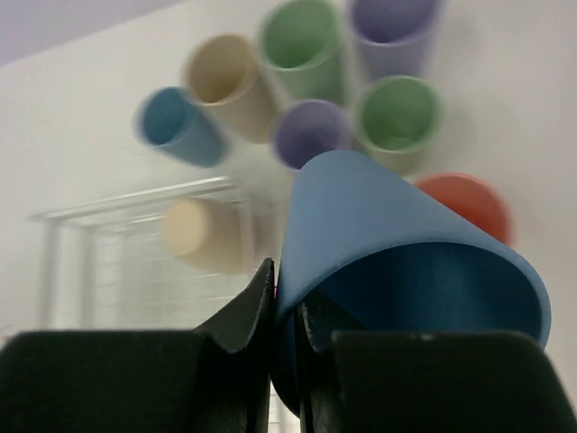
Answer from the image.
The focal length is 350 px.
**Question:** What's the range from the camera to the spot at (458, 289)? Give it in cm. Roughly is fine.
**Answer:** About 14 cm

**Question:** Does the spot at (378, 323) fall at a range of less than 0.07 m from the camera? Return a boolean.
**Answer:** False

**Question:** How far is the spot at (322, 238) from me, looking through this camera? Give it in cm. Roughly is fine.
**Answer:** About 11 cm

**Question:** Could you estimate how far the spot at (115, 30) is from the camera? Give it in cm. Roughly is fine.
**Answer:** About 63 cm

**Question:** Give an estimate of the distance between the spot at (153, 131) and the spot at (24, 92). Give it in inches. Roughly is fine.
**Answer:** About 17 in

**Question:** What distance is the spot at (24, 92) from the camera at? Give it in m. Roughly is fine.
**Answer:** About 0.67 m

